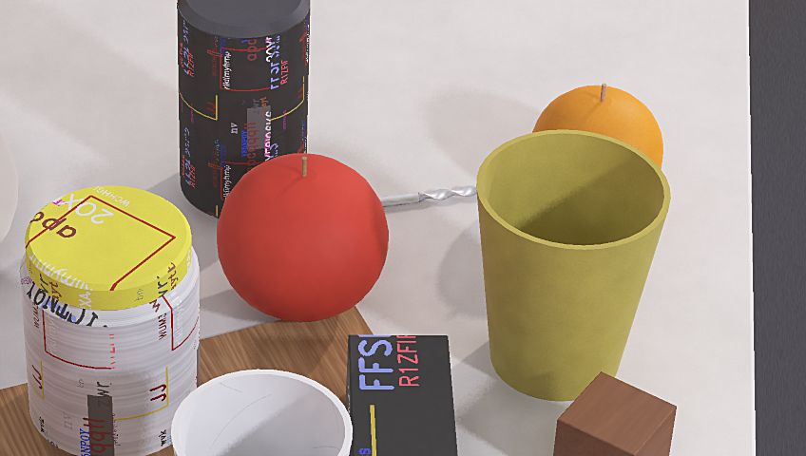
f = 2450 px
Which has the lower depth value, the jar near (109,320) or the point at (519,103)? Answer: the jar near (109,320)
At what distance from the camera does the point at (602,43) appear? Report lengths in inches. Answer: 55.4 in
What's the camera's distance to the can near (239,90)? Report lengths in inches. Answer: 47.5 in
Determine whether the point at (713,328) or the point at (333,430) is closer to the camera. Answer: the point at (333,430)
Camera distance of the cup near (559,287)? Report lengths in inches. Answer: 43.8 in
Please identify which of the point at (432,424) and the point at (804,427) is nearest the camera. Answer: the point at (432,424)
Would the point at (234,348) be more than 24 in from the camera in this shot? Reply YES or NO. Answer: YES
